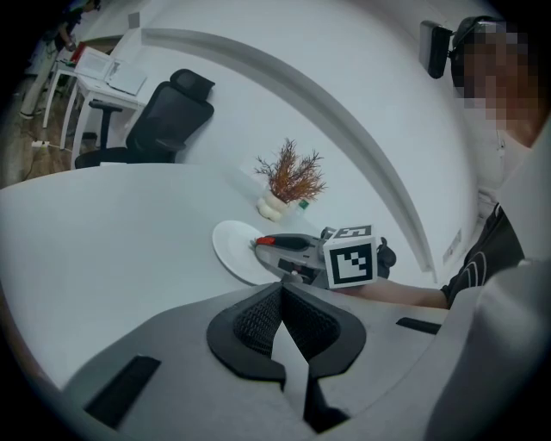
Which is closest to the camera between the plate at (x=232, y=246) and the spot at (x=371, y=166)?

the plate at (x=232, y=246)

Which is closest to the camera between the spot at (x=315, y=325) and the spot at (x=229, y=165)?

the spot at (x=315, y=325)

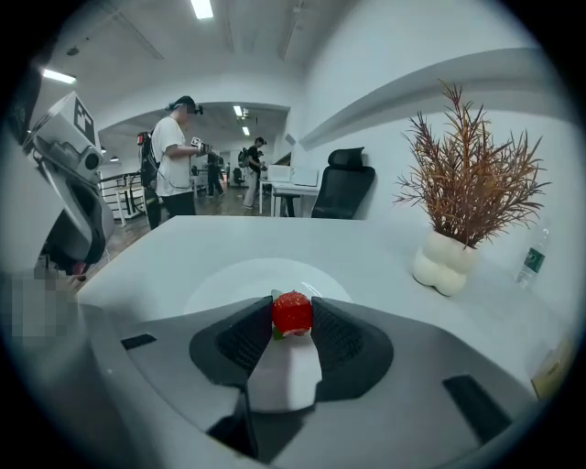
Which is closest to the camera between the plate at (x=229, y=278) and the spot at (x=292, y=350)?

the spot at (x=292, y=350)

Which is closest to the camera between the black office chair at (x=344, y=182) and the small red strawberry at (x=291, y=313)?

the small red strawberry

